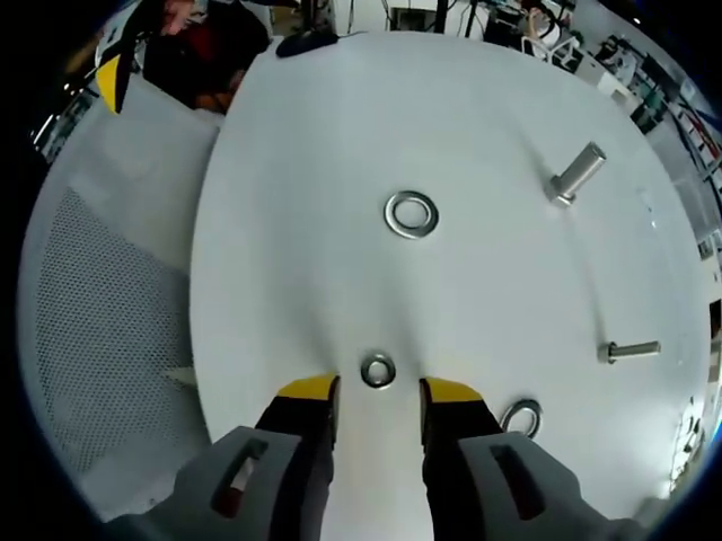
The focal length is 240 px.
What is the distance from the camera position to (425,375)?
120mm

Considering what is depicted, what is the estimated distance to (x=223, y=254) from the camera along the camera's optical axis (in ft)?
0.474

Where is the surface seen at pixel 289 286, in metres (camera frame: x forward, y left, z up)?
(0.137, 0.048, -0.007)

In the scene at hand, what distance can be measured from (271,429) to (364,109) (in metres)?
0.240

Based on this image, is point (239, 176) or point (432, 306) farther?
point (239, 176)

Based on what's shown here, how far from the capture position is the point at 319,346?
0.415 ft

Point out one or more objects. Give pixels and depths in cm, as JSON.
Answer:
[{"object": "large washer", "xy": [412, 214], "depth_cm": 14.8}, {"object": "small washer", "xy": [379, 370], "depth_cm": 12.2}]

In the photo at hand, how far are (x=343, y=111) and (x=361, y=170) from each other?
0.275 ft

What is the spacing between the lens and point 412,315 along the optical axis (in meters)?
0.131

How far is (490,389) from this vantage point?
0.116m

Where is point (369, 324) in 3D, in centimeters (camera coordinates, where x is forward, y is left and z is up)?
(13.0, 0.0, -2.7)

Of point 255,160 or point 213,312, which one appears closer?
point 213,312

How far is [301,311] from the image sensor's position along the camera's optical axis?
0.434ft

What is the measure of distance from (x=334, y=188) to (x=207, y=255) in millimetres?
105

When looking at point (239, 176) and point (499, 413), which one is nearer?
point (499, 413)

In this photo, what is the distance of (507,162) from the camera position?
164 millimetres

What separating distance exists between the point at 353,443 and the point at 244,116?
0.309m

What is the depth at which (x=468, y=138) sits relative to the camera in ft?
0.565
